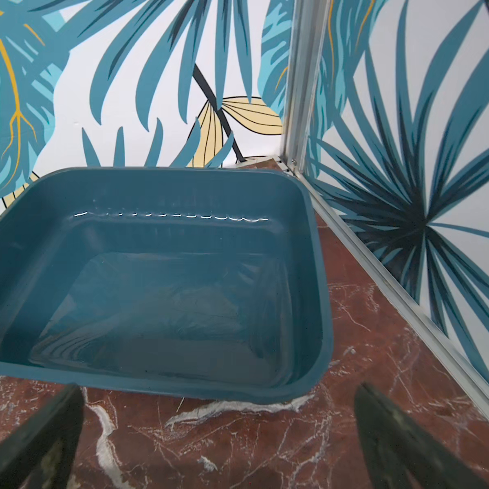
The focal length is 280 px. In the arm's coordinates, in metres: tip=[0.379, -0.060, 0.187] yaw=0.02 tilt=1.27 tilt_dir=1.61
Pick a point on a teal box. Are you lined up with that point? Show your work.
Teal box: at (2, 275)
Where the gripper would land if lowered straight down: (234, 480)
Offset right in the picture ≈ -0.252 m
Offset up in the picture ≈ 0.162 m
Picture right, in the arm's axes = (cos(yaw), sin(yaw)) = (cos(0.02), sin(0.02)) = (1.000, 0.020)
Picture up, in the arm's axes = (-sin(yaw), cos(yaw)) = (-0.020, 1.000)
Move = offset right * picture right + offset up * picture up = -0.252 * (1.000, 0.020) + 0.162 * (-0.020, 1.000) = (-0.255, 0.157) m
Goal = tip + move = (0.379, -0.060) + (-0.255, 0.157) = (0.124, 0.097) m
Distance to move = sqrt((-0.255)^2 + 0.157^2) = 0.299 m
Lined up (within 0.02 m)? 0.299 >= 0.02, so no
